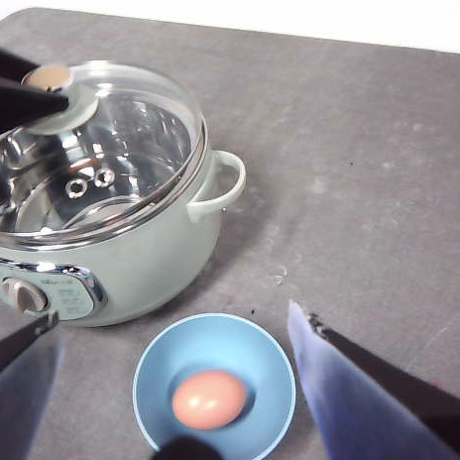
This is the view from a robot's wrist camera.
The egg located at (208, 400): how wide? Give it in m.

0.06 m

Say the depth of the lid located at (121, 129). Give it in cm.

47 cm

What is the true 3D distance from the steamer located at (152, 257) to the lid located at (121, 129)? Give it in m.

0.17 m

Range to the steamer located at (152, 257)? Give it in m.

0.36 m

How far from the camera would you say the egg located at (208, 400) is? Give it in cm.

34 cm

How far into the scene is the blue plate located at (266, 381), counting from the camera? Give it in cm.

36 cm

